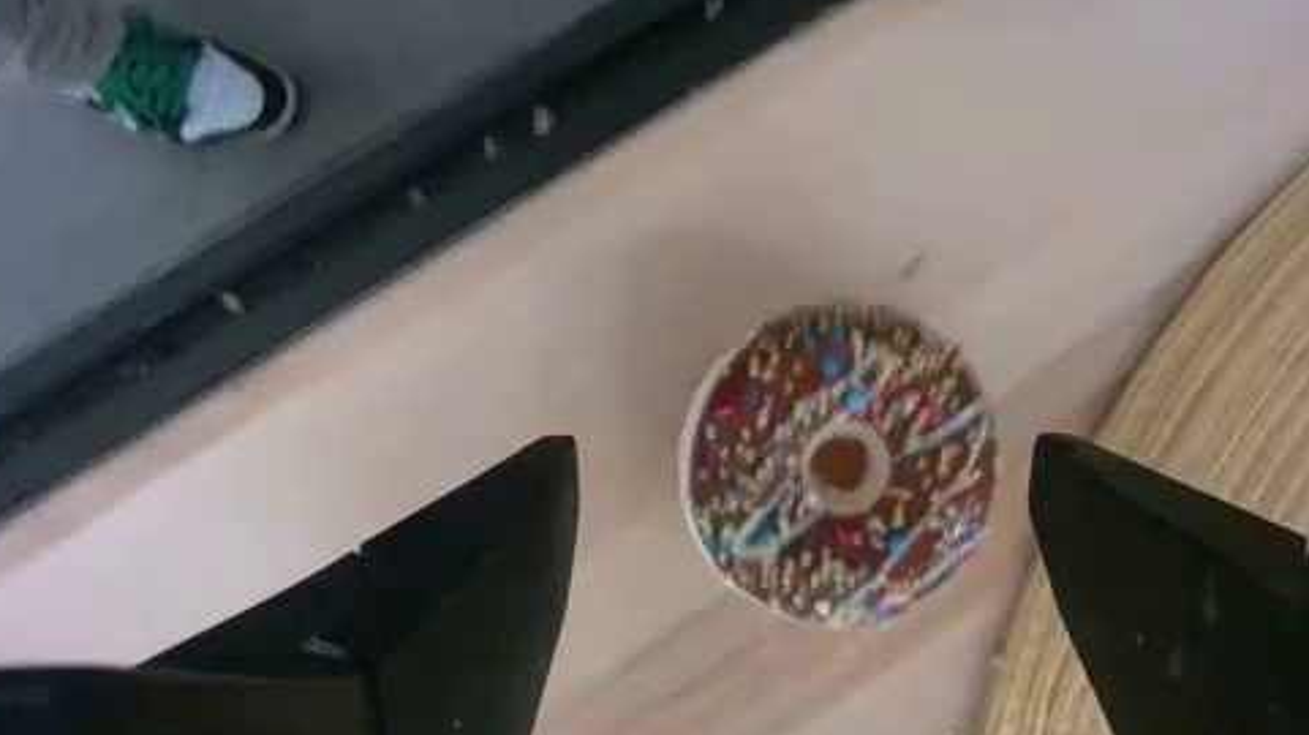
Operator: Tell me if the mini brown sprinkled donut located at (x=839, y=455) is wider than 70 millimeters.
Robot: no
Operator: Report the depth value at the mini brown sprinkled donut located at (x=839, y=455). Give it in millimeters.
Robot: I'd say 129 millimeters.
